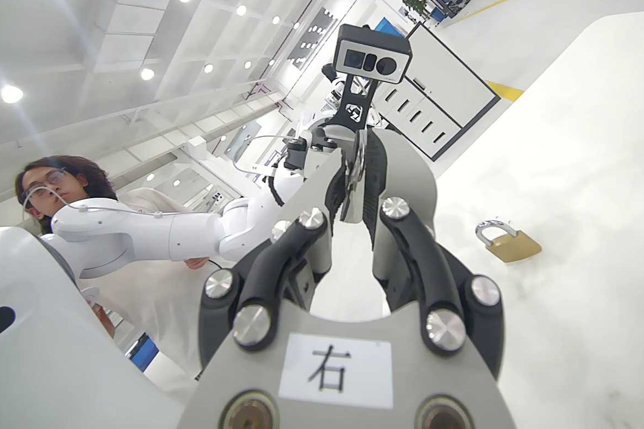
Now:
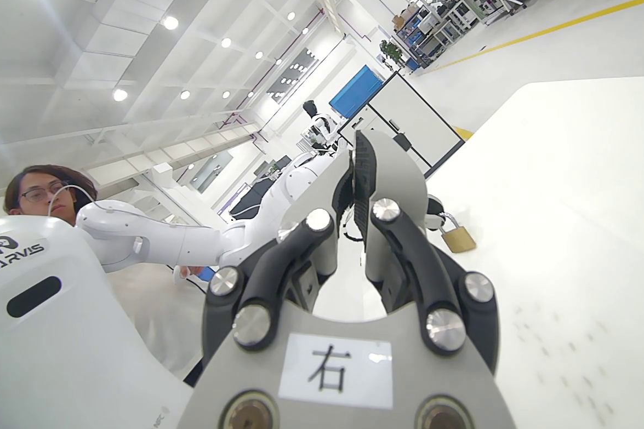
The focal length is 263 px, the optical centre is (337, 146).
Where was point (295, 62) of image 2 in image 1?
[313, 24]
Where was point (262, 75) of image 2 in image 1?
[281, 42]
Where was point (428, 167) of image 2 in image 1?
[459, 128]
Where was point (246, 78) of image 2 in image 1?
[265, 45]
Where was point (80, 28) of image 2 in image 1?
[94, 12]
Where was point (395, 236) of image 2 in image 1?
on the gripper
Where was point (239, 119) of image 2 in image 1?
[263, 88]
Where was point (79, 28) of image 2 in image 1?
[93, 12]
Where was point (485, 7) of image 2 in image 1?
out of view
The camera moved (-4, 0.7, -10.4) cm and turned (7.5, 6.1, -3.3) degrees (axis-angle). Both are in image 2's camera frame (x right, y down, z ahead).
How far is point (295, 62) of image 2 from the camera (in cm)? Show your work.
Match in image 1: (313, 24)
Lens distortion: small
With the camera's turn undone = (313, 24) rotated by (-7.5, -6.1, 3.3) degrees = (292, 60)
Disparity in x = 292 - 295 = -3 px, too small to triangulate
Estimated depth ≈ 592.7 cm
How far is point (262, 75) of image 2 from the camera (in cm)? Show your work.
Match in image 1: (281, 42)
Lens distortion: small
With the camera's turn undone = (281, 42) rotated by (-7.5, -6.1, 3.3) degrees = (259, 74)
Disparity in x = 259 - 262 = -3 px, too small to triangulate
Estimated depth ≈ 595.1 cm
